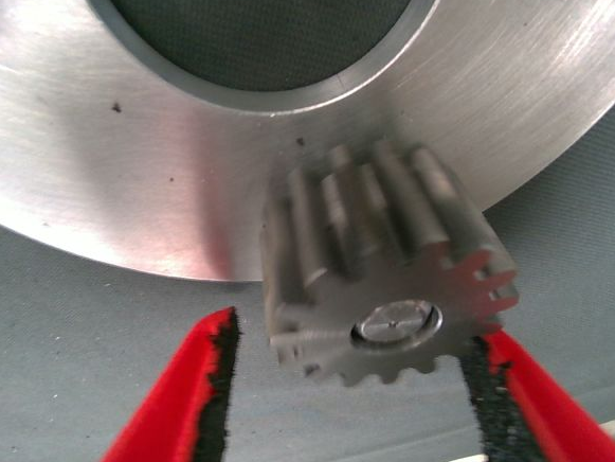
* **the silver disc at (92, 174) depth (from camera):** 2.7 inches
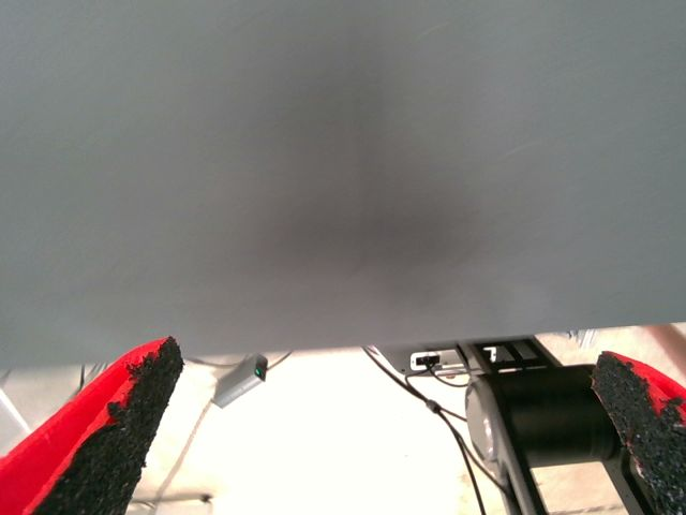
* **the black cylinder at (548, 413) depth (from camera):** 20.1 inches
